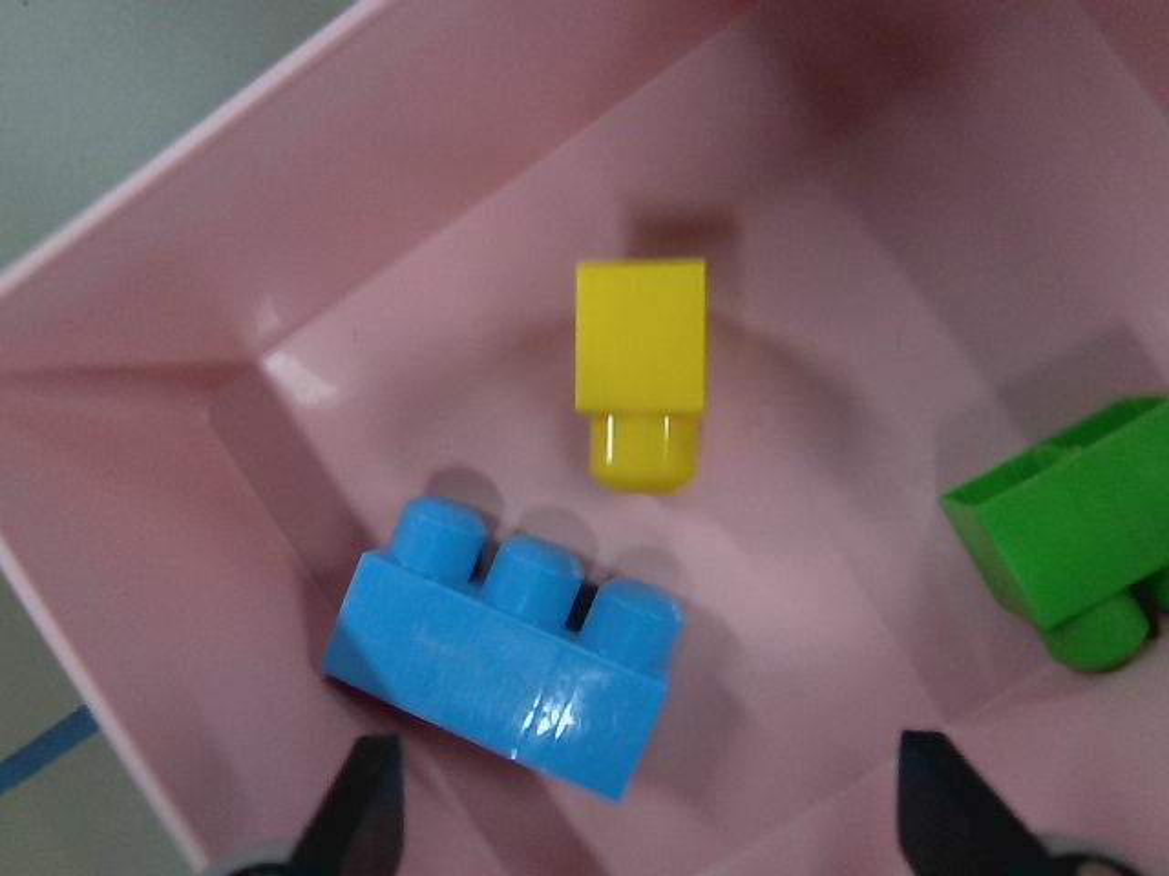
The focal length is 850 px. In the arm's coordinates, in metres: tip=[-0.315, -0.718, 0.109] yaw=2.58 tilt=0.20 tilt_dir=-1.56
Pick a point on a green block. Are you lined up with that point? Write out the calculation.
Green block: at (1062, 528)
Where the gripper would land: (668, 658)
Gap right in the image ≈ 0.105 m
Gap up in the image ≈ 0.036 m
Image right, in the arm's axes = (cos(yaw), sin(yaw)) = (cos(2.58), sin(2.58)) = (-0.846, 0.533)
Image up, in the arm's axes = (-sin(yaw), cos(yaw)) = (-0.533, -0.846)
Move = gap right × image right + gap up × image up = 0.105 × (-0.846, 0.533) + 0.036 × (-0.533, -0.846) = (-0.108, 0.026) m
Goal = tip + move = (-0.315, -0.718) + (-0.108, 0.026) = (-0.423, -0.692) m
Length of the move = √((-0.108)² + 0.026²) = 0.111 m
Lined up (within 0.02 m)? 0.111 ≥ 0.02, so no
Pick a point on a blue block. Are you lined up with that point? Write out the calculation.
Blue block: at (481, 657)
Where the gripper would land: (668, 658)
Gap right in the image ≈ -0.054 m
Gap up in the image ≈ 0.001 m
Image right, in the arm's axes = (cos(yaw), sin(yaw)) = (cos(2.58), sin(2.58)) = (-0.846, 0.533)
Image up, in the arm's axes = (-sin(yaw), cos(yaw)) = (-0.533, -0.846)
Move = gap right × image right + gap up × image up = -0.054 × (-0.846, 0.533) + 0.001 × (-0.533, -0.846) = (0.045, -0.030) m
Goal = tip + move = (-0.315, -0.718) + (0.045, -0.030) = (-0.270, -0.748) m
Length of the move = √(0.045² + (-0.030)²) = 0.054 m
Lined up (within 0.02 m)? 0.054 ≥ 0.02, so no
